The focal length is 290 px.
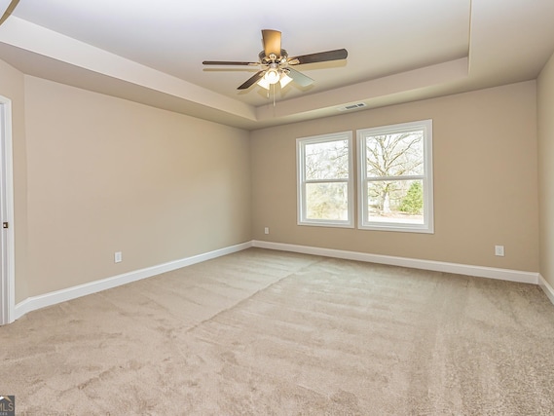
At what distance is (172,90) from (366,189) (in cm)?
328

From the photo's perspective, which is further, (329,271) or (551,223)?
(329,271)

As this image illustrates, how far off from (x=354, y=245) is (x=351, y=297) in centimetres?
182

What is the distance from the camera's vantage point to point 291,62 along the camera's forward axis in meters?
2.57

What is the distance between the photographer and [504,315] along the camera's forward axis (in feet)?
9.27

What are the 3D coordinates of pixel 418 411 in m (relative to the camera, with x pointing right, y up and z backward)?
(0.76, -1.10, -1.61)

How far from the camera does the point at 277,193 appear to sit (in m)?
5.83

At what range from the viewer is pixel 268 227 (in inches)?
236

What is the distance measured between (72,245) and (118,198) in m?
0.78

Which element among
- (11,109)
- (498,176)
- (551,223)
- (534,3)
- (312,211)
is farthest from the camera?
(312,211)

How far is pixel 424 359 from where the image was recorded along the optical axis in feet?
6.89

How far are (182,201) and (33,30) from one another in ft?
8.83

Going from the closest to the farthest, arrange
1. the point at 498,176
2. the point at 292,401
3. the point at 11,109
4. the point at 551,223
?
the point at 292,401 < the point at 11,109 < the point at 551,223 < the point at 498,176

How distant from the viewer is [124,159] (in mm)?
3817

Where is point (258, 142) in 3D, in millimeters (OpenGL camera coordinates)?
(-389, 1342, -5988)

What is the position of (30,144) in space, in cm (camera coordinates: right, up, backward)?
(-259, 66, -295)

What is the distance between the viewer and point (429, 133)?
14.1 feet

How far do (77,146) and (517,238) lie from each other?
551 cm

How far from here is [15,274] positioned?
2736 millimetres

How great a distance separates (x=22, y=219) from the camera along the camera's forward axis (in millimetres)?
2856

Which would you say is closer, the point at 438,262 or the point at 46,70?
the point at 46,70

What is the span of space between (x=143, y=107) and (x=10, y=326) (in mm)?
2944

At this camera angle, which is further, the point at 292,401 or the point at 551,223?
the point at 551,223
